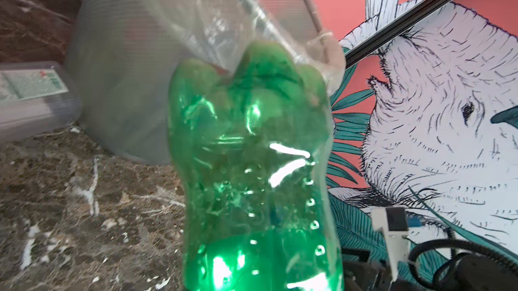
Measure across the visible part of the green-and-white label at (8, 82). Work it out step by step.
Real span ≈ 3.1 cm
Endpoints: (8, 70), (9, 101)
Span in pixels = sqrt((9 - 8)^2 + (101 - 70)^2) = 31 px
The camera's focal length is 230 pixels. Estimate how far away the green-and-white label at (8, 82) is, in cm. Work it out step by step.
Distance from the camera = focal length * real span / span in pixels = 230 * 3.1 / 31 = 23.0 cm
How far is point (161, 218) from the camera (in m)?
0.34
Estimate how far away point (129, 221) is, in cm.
30.8
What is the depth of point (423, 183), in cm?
66.3
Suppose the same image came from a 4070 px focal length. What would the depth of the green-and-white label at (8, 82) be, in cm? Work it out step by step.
Distance from the camera = focal length * real span / span in pixels = 4070 * 3.1 / 31 = 407.0 cm
